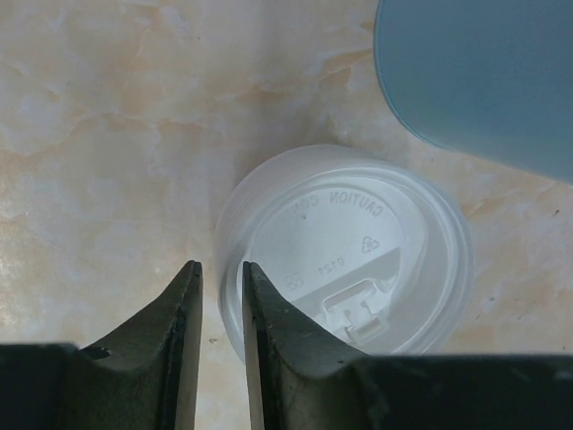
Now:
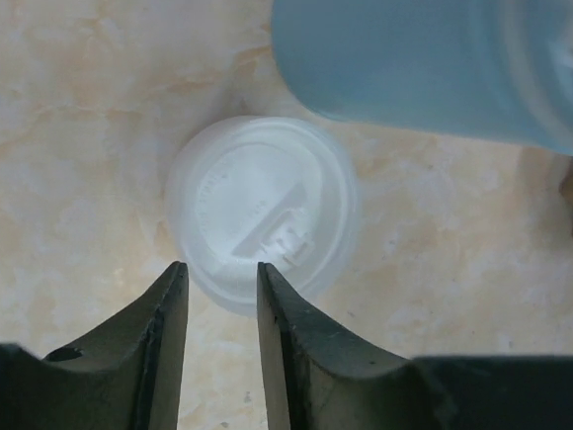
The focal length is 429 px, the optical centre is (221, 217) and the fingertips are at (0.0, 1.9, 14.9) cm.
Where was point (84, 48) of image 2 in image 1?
[138, 43]
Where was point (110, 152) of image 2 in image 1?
[159, 171]
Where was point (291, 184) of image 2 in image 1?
[379, 246]
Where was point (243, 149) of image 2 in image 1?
[323, 192]
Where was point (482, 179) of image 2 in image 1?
out of view
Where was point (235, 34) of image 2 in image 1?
[328, 32]
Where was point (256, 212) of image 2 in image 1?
[328, 269]
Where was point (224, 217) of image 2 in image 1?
[287, 265]
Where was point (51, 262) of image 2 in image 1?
[82, 293]
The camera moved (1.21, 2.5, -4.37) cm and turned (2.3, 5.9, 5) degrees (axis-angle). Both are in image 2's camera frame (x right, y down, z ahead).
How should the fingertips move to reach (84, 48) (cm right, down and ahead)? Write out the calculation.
Match in image 1: (138, 43)
Lens distortion: small
Without the rotation = (138, 43) rotated by (-2.3, -5.9, -5) degrees = (78, 68)
Disparity in y = 68 − 48 = 20 px
Pixels from centre = 68 − 217 = -149 px
Depth = (focal length × move down − pixels from centre × move ahead) / disparity = (429 × 2.5 − (-149) × (-4.37)) / 20 = (1072.5 − 651.13) / 20 = 421.37 / 20 = 21.1 cm
Right of the camera = (x − centre x) × depth / focal length = (84 − 221) × 21.1 / 429 = -6.7 cm
Down from the camera = (y − centre y) × depth / focal length = (48 − 217) × 21.1 / 429 = -8.3 cm
From the fingertips = (right, down, depth) − fingertips = (-6.7, -8.3, 21.1) − (0.0, 1.9, 14.9) = (-6.7, -10.2, 6.2) cm
Between the fingers? no
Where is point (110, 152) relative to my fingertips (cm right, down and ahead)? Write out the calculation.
Match in image 1: (159, 171)
Lens distortion: small
Without the rotation = (159, 171) rotated by (-2.3, -5.9, -5) degrees = (110, 195)
Disparity in y = 195 − 152 = 43 px
Pixels from centre = 195 − 217 = -22 px
Depth = (focal length × move down − pixels from centre × move ahead) / disparity = (429 × 2.5 − (-22) × (-4.37)) / 43 = (1072.5 − 96.14) / 43 = 976.36 / 43 = 22.7 cm
Right of the camera = (x − centre x) × depth / focal length = (110 − 221) × 22.7 / 429 = -5.9 cm
Down from the camera = (y − centre y) × depth / focal length = (152 − 217) × 22.7 / 429 = -3.4 cm
From the fingertips = (right, down, depth) − fingertips = (-5.9, -3.4, 22.7) − (0.0, 1.9, 14.9) = (-5.9, -5.3, 7.8) cm
Between the fingers? no
